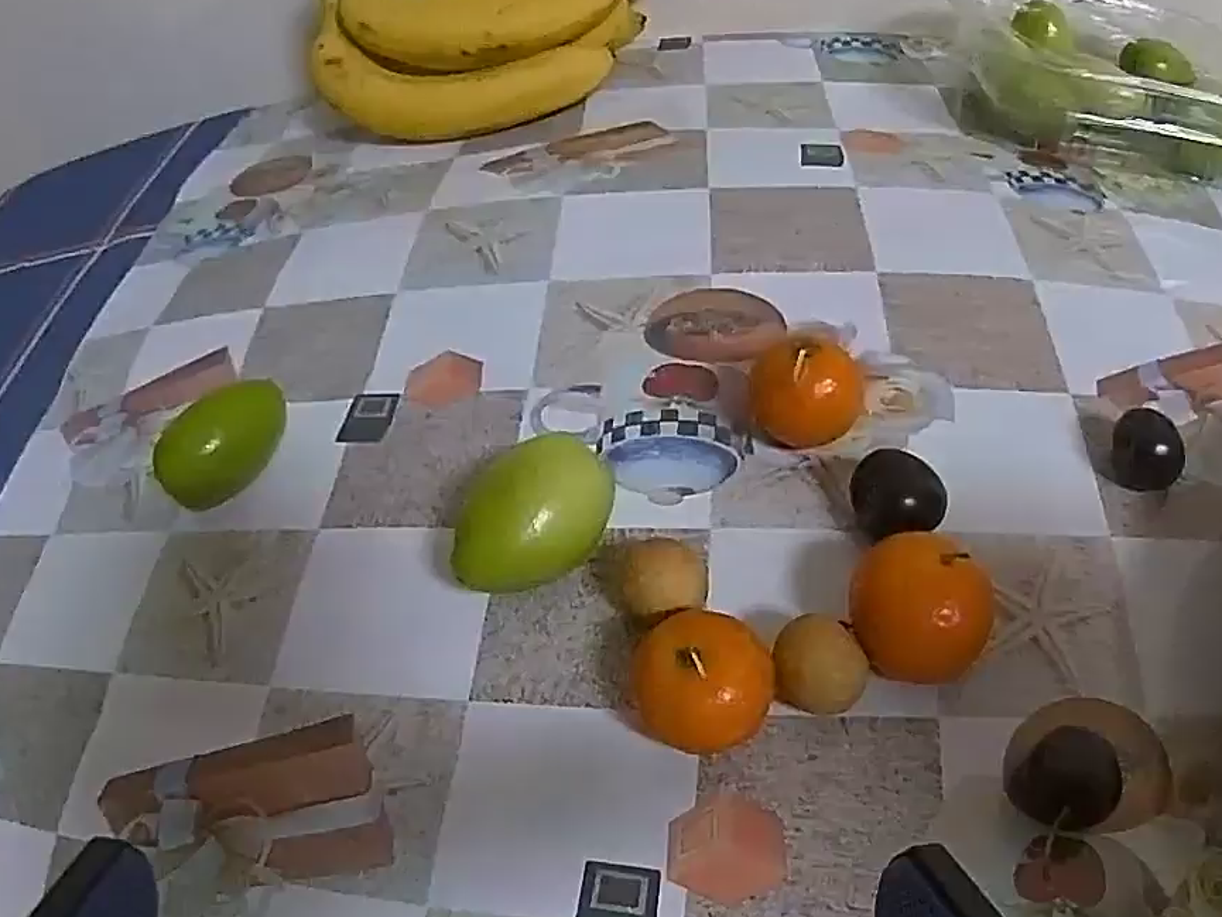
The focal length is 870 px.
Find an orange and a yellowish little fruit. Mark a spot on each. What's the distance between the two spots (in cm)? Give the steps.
Orange: at (920, 599), depth ≈ 20.0 cm
Yellowish little fruit: at (818, 657), depth ≈ 21.0 cm
Difference in the image plane ≈ 2.9 cm
Depth difference = 21.0 - 20.0 = 1.0 cm
Straight-line distance = √(difference in the image plane² + depth difference²) = √(2.9² + 1.0²) = 3.1 cm
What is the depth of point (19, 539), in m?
0.340
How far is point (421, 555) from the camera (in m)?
0.284
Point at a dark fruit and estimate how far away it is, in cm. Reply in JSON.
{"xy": [897, 492], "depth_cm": 23.1}
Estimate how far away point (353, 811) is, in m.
0.239
